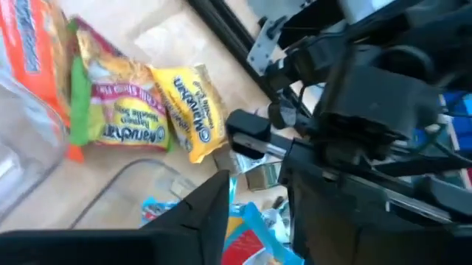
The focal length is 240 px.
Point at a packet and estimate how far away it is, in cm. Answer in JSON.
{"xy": [192, 99], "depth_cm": 30.4}
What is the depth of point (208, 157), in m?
0.375
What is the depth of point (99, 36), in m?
0.236
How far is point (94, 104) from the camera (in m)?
0.204
